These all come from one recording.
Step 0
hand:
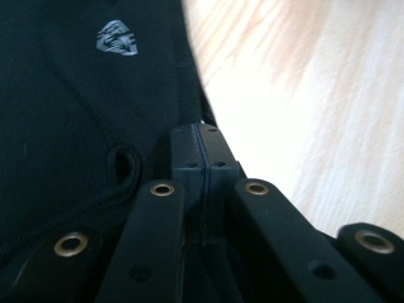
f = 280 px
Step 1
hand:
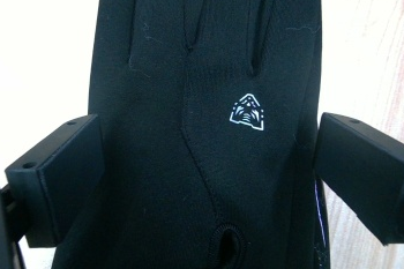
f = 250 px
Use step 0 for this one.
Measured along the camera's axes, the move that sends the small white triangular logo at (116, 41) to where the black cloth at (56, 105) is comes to 0.020 meters left, 0.030 meters down and 0.013 meters back.
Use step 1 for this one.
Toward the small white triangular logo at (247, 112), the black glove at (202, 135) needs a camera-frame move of 0.019 meters right, 0.010 meters up and 0.002 meters forward.
